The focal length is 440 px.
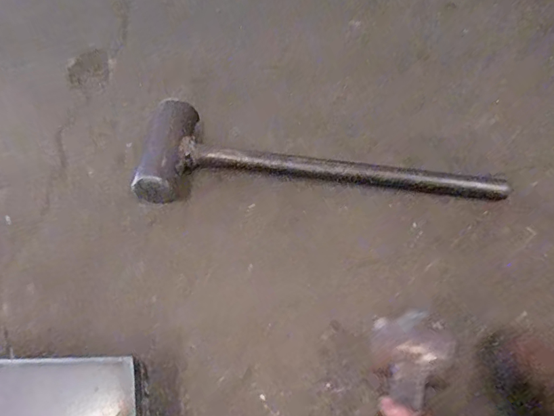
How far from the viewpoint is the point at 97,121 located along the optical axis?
30.54 inches

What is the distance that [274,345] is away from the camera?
0.579 metres

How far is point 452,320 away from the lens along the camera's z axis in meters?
0.583

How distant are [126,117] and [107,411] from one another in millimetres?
501

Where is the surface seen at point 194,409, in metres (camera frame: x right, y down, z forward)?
(-0.100, 0.244, 0.537)

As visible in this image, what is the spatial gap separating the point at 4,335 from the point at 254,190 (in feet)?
1.268

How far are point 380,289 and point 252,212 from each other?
21.5 centimetres

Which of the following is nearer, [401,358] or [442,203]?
[401,358]

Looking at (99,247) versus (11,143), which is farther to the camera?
(11,143)

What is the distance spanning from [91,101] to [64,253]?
0.299 meters

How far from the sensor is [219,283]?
2.056 feet

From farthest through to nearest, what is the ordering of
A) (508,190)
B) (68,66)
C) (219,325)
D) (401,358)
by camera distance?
(68,66) > (508,190) > (219,325) > (401,358)

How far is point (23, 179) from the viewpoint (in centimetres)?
72.2

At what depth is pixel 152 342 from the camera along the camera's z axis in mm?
581

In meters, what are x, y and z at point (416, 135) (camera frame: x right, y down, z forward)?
(0.214, -0.111, 0.681)

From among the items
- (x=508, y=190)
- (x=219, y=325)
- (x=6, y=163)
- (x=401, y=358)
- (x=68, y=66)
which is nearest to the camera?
(x=401, y=358)

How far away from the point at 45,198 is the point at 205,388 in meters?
0.396

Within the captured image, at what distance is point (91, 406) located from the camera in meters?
0.450

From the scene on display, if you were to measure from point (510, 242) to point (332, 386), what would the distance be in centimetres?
34.1

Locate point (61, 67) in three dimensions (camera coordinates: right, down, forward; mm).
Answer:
(-401, -262, 826)

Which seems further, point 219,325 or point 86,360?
point 219,325

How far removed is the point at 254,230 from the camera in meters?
0.659

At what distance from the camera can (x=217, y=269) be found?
0.635 m
